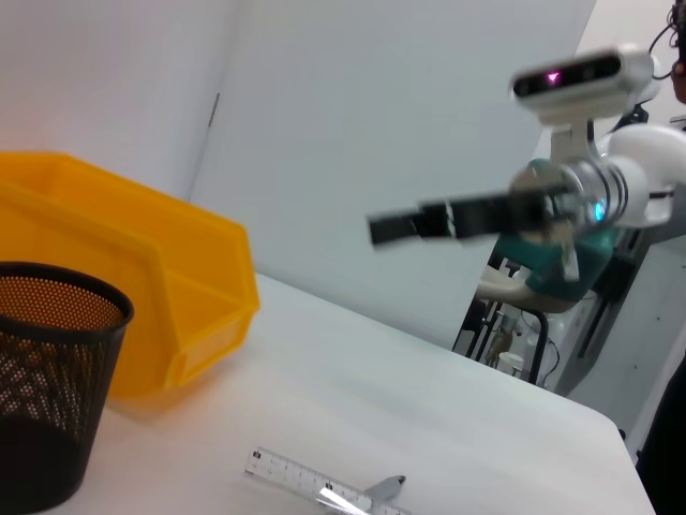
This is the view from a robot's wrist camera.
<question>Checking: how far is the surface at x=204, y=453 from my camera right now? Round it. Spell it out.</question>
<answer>Forty-three centimetres</answer>
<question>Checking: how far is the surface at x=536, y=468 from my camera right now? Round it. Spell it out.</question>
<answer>Fifty-eight centimetres</answer>
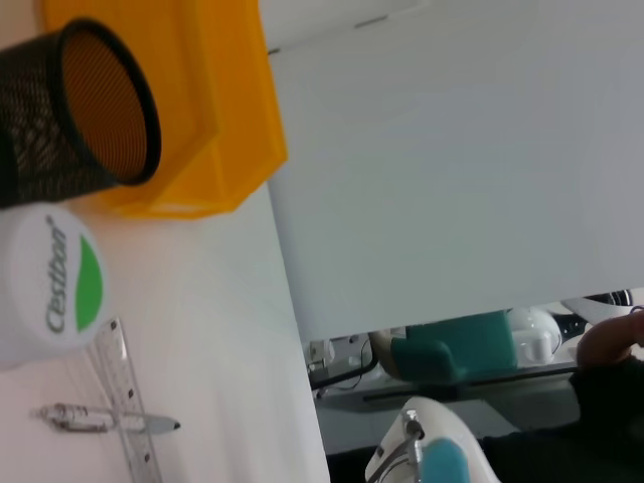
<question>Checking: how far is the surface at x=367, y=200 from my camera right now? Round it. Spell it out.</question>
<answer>Eighty-three centimetres</answer>
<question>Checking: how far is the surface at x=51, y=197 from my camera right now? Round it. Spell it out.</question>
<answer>Thirty-one centimetres</answer>
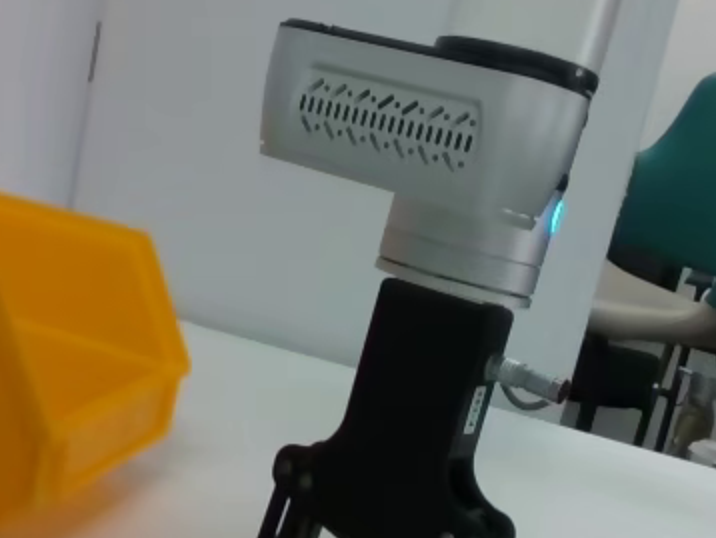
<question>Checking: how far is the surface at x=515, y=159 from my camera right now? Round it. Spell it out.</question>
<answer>Thirty-seven centimetres</answer>
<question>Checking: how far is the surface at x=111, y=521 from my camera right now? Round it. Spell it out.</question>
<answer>Fifty-five centimetres</answer>
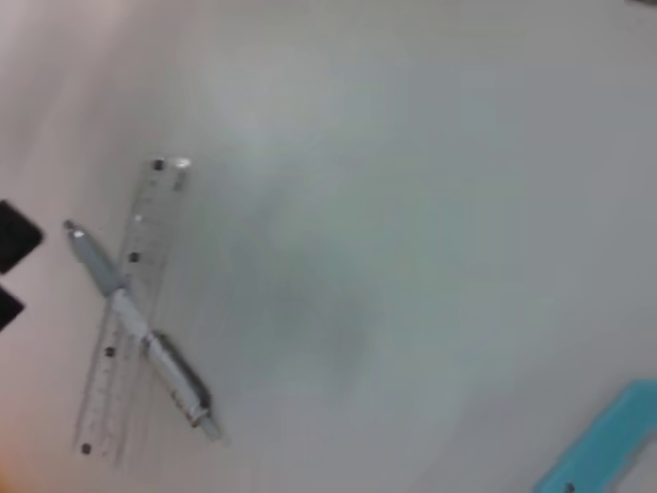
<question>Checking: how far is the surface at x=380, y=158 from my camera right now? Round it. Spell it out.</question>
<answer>Twenty-eight centimetres</answer>
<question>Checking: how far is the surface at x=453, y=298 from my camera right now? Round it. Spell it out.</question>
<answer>Twenty-seven centimetres</answer>
